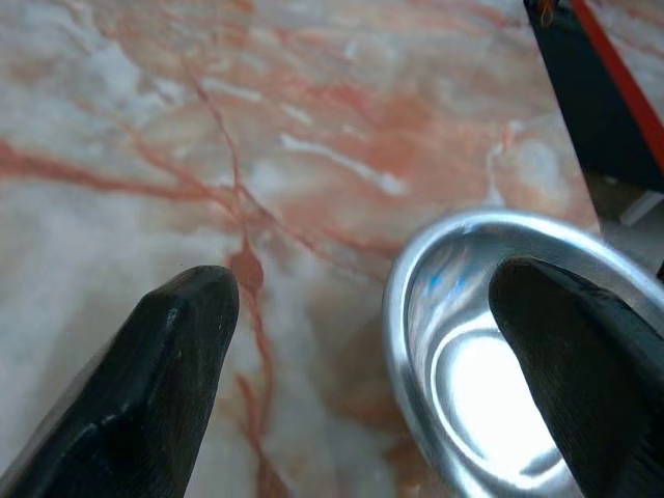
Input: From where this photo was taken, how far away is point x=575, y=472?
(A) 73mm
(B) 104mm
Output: (A) 73mm
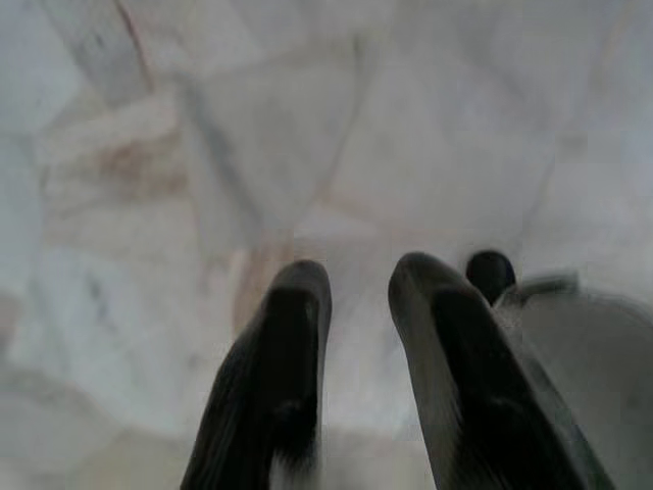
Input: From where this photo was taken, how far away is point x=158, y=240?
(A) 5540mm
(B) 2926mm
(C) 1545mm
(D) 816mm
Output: (D) 816mm
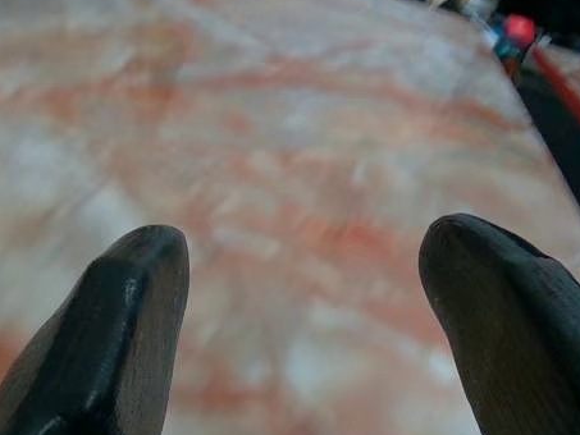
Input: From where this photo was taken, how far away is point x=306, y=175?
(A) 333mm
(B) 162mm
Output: (A) 333mm
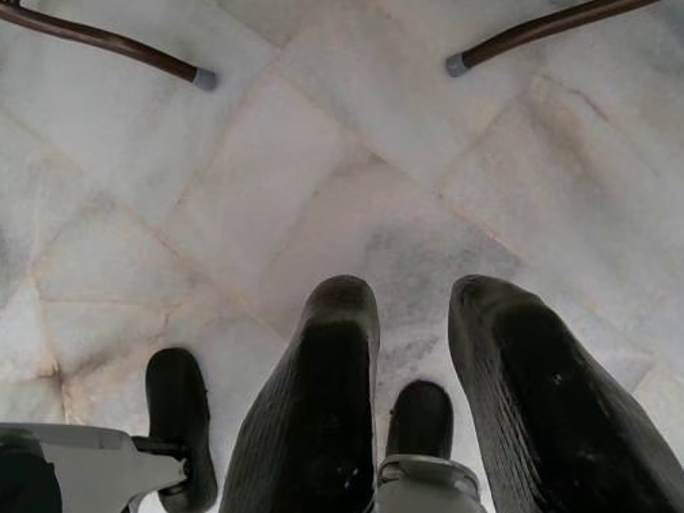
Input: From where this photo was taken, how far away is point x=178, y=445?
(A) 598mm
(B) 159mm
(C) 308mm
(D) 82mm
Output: (A) 598mm
